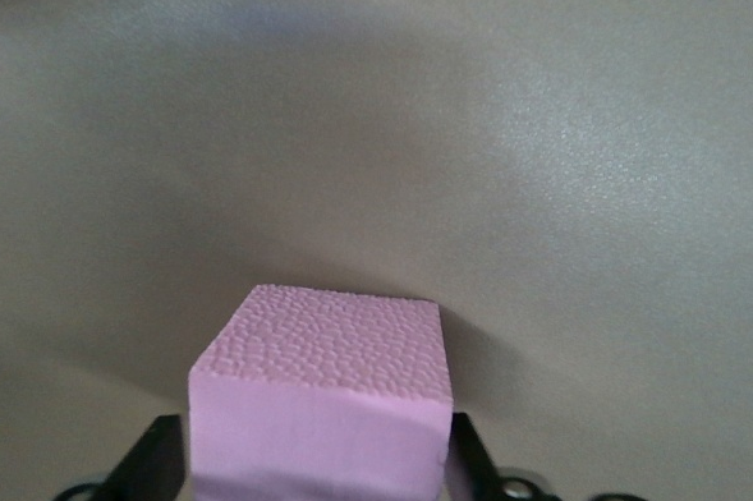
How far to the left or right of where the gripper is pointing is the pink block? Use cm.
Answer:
right 0.5
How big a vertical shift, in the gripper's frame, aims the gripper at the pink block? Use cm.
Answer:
up 3.4
